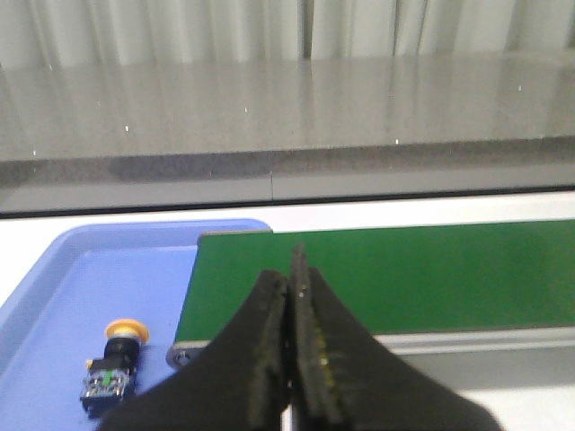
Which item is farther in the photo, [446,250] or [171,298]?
[171,298]

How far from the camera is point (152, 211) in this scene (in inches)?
25.99

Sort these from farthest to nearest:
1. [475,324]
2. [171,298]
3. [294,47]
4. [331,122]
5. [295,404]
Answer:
1. [294,47]
2. [331,122]
3. [171,298]
4. [475,324]
5. [295,404]

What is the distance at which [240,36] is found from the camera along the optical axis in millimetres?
1019

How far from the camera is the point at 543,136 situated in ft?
2.05

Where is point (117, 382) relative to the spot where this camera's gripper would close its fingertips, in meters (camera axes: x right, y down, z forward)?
(-0.138, 0.117, 0.246)

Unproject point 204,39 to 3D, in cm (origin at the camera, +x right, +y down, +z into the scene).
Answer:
(-19.5, -36.7, 103.7)

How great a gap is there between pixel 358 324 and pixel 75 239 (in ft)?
1.77

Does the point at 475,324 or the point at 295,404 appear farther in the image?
the point at 475,324

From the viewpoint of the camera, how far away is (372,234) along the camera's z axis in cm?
46.2

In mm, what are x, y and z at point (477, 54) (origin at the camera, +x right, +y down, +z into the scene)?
(442, -334, 1043)

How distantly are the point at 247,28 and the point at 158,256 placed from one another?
2.148 feet

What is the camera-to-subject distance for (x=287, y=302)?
0.11 metres

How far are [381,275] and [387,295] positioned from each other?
0.03 m

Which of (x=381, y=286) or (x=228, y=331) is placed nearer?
(x=228, y=331)

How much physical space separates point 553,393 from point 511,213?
299mm

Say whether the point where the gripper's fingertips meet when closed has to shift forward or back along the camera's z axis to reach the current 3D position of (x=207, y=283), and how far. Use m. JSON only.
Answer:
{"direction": "forward", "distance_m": 0.292}

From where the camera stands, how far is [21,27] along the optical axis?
1050 millimetres

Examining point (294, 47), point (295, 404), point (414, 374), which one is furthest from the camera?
point (294, 47)

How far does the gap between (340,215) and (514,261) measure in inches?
10.11

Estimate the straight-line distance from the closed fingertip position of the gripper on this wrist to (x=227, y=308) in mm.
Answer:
275

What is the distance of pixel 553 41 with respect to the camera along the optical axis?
103.0 centimetres

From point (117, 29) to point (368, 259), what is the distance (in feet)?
2.98

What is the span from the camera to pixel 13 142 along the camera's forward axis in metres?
0.66

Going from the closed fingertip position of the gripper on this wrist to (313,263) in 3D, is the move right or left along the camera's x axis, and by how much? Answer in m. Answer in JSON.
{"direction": "right", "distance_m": 0.024}

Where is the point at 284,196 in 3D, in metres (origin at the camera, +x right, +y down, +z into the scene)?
(-0.006, -0.002, 0.659)

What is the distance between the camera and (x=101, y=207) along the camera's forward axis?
0.65 m
